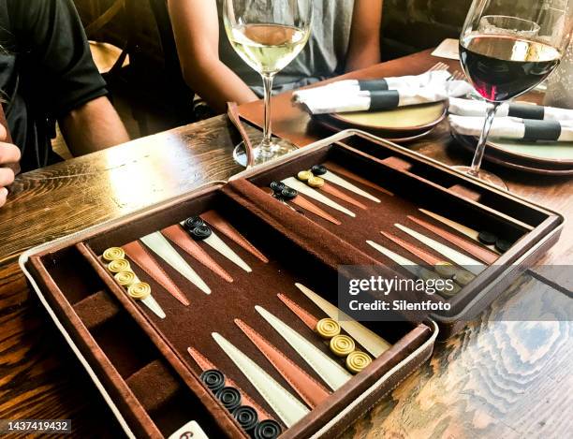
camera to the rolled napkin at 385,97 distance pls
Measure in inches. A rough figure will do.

Depth: 35 inches.

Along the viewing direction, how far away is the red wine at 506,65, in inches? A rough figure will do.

27 inches.

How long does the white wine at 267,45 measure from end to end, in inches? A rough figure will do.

My estimate is 3 inches.

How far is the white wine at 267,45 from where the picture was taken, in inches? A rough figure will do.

Roughly 30 inches from the viewpoint.

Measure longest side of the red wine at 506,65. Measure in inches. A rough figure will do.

Probably 4 inches.

